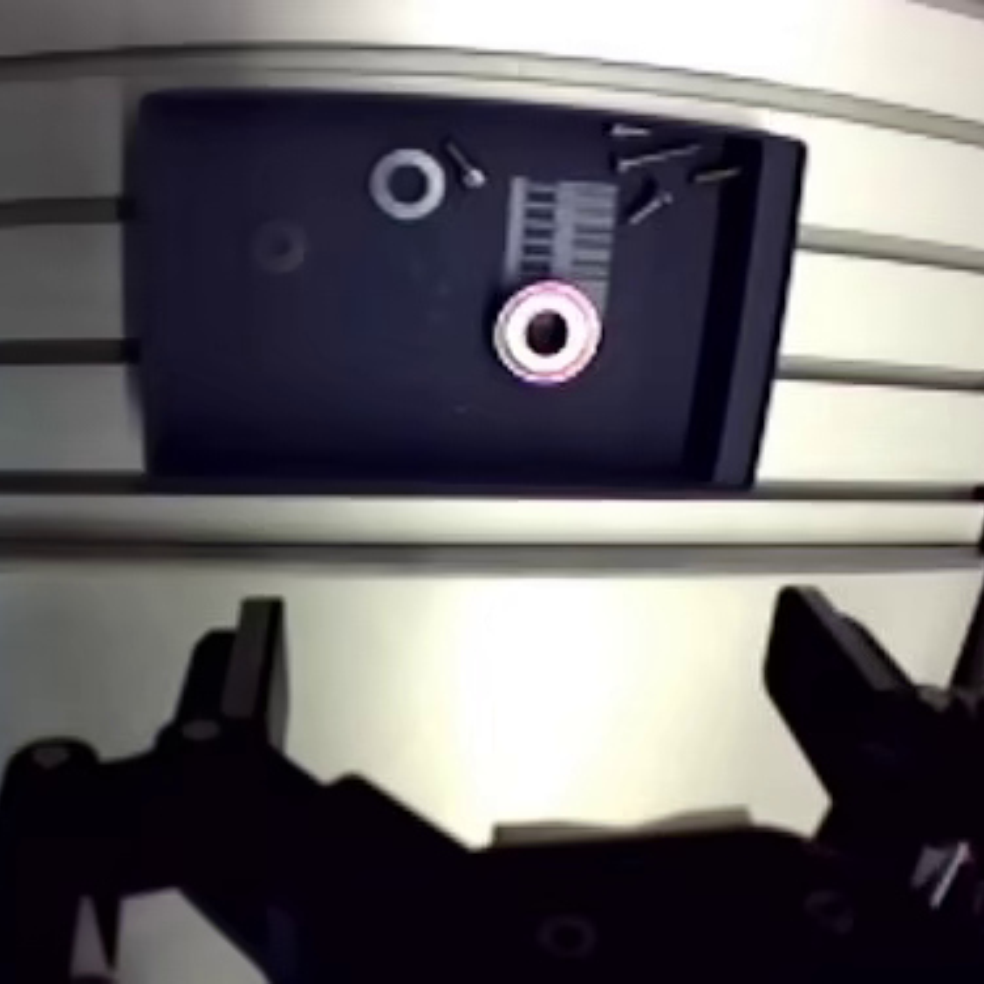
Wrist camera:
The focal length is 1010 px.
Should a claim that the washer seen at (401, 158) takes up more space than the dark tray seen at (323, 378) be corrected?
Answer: Yes.
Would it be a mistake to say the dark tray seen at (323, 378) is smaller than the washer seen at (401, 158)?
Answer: Yes.
